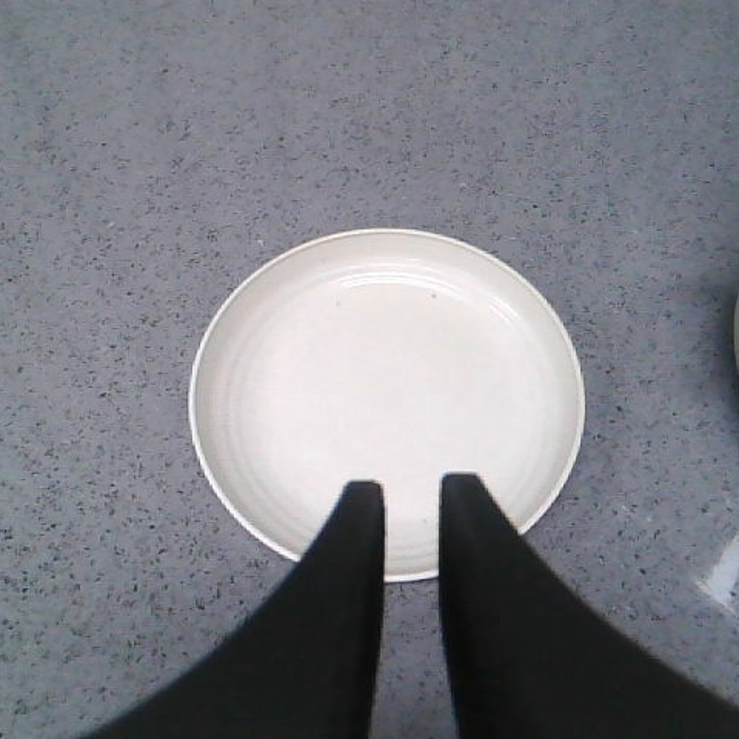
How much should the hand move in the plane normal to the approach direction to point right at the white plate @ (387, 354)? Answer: left: 0.8 cm; down: 8.9 cm
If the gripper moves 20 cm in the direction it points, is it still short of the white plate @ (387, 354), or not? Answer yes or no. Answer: yes
